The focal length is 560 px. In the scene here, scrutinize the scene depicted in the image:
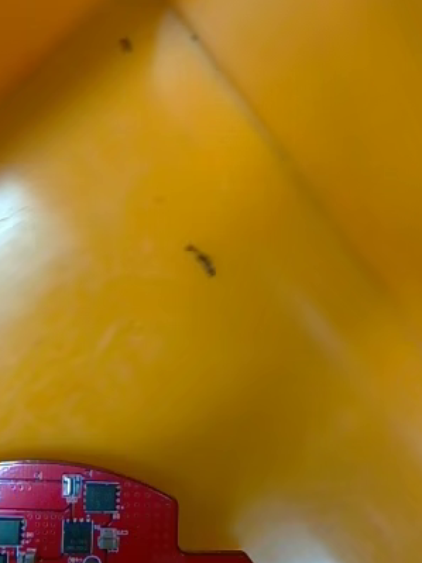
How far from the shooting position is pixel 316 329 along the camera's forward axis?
0.115 metres

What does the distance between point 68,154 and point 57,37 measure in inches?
0.78

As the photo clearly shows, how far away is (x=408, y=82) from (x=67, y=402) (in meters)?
0.081

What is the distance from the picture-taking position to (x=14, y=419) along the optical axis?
10.8cm

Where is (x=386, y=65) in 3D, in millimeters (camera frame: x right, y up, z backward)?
(21, 26, -70)

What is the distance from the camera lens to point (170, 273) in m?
0.110

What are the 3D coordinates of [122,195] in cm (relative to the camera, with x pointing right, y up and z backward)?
(-1.7, 1.6, -10.7)

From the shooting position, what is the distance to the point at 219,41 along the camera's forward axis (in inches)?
3.94

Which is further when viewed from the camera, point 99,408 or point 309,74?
point 99,408

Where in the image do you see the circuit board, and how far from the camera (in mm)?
(26,524), 103 mm

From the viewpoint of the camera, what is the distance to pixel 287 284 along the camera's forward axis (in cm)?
11.3

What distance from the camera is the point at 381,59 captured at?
2.74 inches

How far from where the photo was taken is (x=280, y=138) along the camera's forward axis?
108mm

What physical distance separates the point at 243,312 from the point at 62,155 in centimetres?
4.6

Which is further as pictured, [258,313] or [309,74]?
[258,313]

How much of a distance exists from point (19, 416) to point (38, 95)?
0.062 m

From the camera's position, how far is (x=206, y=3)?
0.094 m
